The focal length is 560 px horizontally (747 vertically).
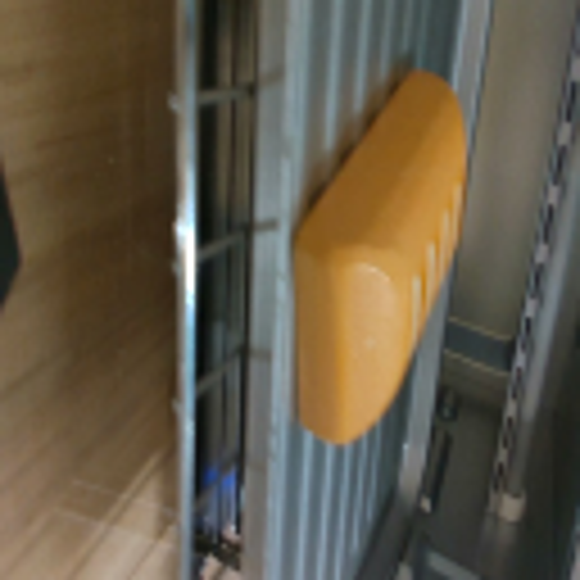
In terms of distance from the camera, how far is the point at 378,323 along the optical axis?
148mm

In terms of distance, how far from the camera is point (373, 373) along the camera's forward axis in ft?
0.51

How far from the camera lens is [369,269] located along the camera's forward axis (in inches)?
5.64

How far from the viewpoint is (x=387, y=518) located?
1.019 feet

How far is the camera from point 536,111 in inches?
11.97

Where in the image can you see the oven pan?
(251, 342)

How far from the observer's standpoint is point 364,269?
143 millimetres

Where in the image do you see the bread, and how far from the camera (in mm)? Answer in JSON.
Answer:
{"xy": [373, 251], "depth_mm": 144}

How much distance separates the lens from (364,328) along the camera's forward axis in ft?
0.49

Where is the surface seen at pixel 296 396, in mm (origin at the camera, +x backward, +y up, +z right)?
(-165, -24, 2)

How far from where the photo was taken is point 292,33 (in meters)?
0.13
